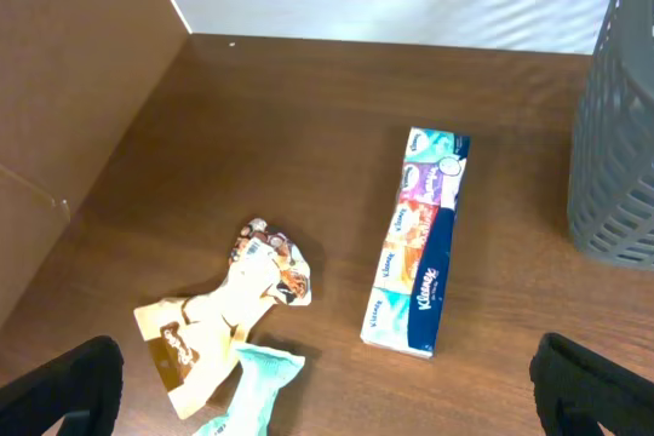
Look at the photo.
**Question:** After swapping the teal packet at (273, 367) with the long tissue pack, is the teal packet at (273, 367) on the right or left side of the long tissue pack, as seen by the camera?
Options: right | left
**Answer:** right

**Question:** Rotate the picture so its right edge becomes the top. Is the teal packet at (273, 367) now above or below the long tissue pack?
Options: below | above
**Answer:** below

